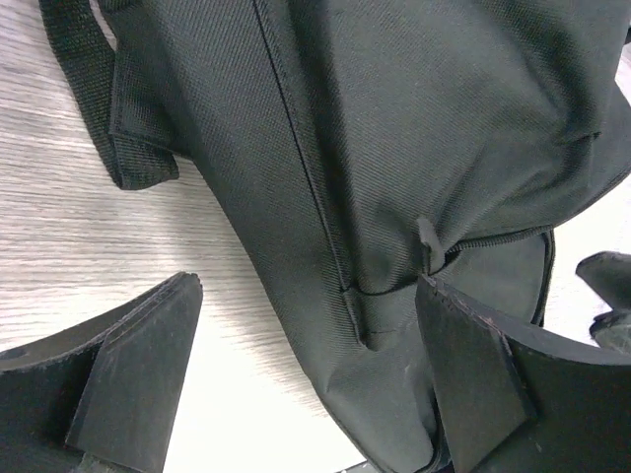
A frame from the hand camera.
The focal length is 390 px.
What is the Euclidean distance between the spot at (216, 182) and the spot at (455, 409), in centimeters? 10.9cm
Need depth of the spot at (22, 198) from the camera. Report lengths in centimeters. 15.4cm
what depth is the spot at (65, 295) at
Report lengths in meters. 0.170m
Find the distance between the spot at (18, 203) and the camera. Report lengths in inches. 6.1in
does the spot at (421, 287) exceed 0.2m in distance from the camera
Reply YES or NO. NO
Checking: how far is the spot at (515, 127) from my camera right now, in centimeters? 16.2cm
